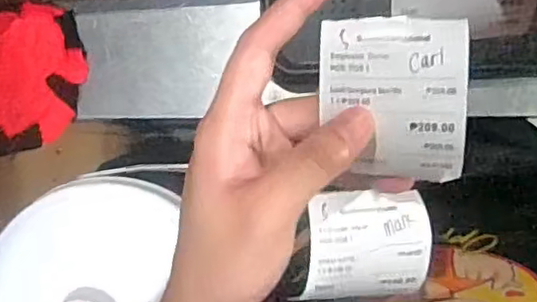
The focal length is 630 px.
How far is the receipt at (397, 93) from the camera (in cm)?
25.1
